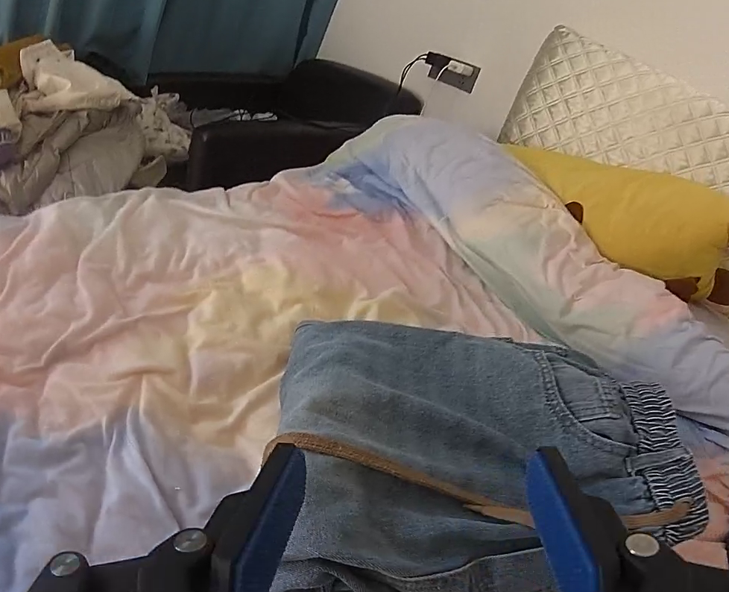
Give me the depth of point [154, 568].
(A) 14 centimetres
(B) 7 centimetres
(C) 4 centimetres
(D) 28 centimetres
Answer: B
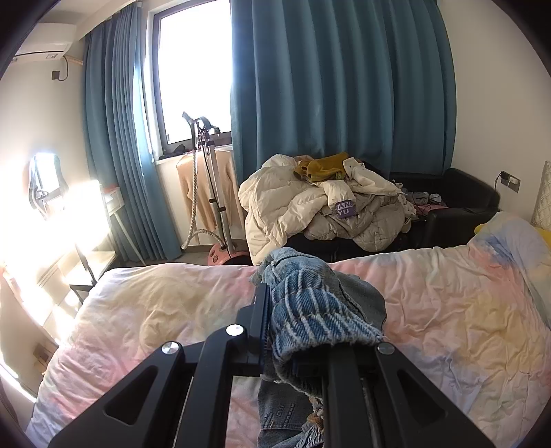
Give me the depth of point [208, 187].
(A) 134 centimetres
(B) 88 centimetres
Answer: A
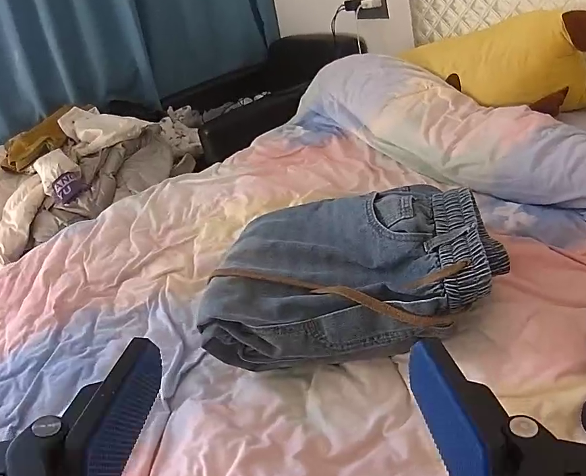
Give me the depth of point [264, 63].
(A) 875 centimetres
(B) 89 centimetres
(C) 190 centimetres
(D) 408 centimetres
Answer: C
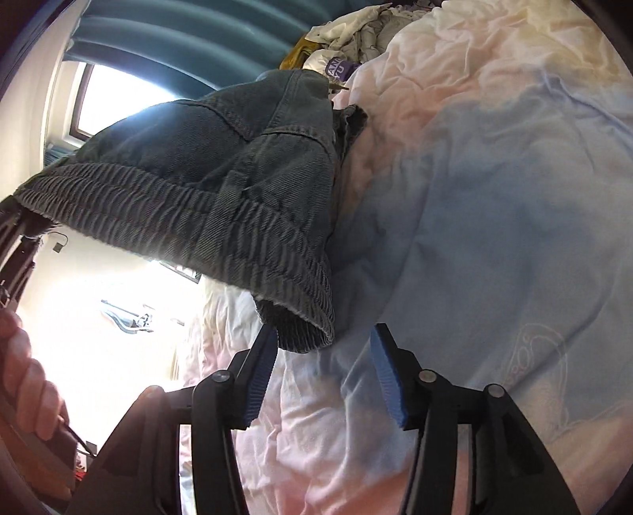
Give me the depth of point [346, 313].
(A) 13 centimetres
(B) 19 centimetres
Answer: B
